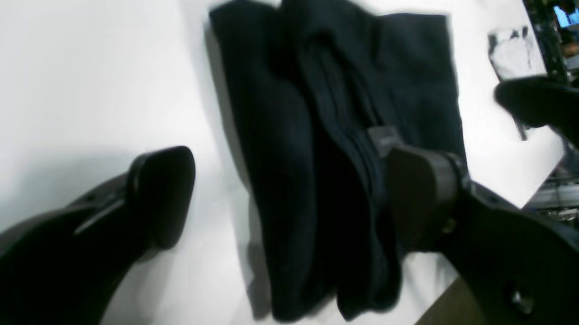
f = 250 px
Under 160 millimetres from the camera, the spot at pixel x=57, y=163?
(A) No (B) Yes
B
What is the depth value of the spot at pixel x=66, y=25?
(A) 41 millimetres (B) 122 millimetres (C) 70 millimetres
B
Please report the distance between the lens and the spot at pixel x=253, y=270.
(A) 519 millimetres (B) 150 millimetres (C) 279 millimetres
B
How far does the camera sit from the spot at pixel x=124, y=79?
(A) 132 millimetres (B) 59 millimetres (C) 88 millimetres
A
